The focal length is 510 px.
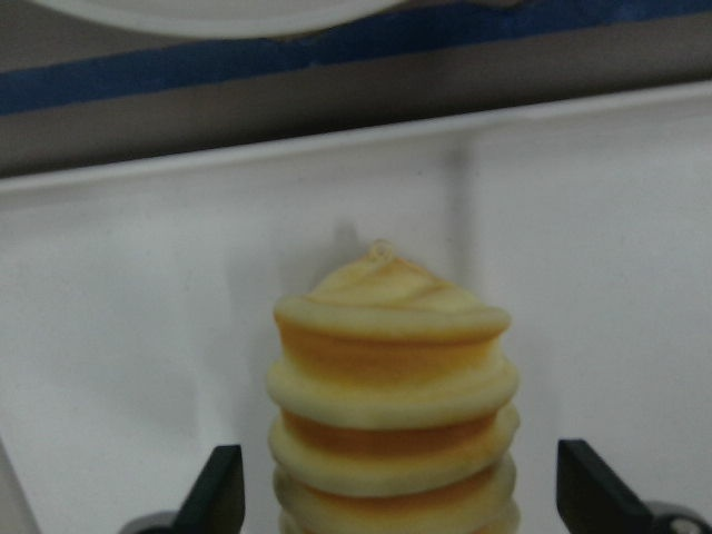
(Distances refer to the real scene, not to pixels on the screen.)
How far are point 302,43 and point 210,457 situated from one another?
0.358 ft

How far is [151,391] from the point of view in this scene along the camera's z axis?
0.157 m

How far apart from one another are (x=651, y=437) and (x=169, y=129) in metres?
0.173

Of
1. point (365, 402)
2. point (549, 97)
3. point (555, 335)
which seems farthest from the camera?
point (555, 335)

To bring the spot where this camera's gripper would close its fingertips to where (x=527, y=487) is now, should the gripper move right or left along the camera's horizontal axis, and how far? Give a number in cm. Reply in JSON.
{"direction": "right", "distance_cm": 4.4}

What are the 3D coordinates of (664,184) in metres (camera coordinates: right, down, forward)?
(0.082, -0.022, 0.139)

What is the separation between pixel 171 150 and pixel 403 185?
2.43 inches

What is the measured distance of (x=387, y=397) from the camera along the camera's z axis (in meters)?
0.111

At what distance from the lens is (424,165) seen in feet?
0.447

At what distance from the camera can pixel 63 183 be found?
0.438 ft

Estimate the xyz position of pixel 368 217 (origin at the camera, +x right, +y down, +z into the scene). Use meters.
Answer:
(0.002, -0.013, 0.141)

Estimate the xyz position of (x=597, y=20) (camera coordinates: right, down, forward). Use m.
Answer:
(0.058, -0.060, 0.127)

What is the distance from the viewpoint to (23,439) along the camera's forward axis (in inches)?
6.36

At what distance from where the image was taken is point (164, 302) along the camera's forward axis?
0.148 metres

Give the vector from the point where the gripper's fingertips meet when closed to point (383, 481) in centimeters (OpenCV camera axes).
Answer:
(-0.6, -1.2, -4.6)

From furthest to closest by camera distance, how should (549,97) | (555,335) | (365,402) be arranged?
1. (555,335)
2. (549,97)
3. (365,402)

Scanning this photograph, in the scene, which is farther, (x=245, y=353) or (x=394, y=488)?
(x=245, y=353)

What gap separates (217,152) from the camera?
0.132 meters

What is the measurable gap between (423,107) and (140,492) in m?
0.150

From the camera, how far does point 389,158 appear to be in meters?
0.135

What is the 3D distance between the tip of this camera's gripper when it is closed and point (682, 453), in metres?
0.094

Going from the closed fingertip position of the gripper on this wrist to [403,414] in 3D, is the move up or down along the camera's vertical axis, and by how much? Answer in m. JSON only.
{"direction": "up", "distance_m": 0.028}

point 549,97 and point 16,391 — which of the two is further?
point 16,391

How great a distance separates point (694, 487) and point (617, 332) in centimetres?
6.9

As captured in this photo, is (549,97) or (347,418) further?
(549,97)

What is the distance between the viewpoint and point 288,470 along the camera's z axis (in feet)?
0.402

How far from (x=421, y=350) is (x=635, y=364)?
84 mm
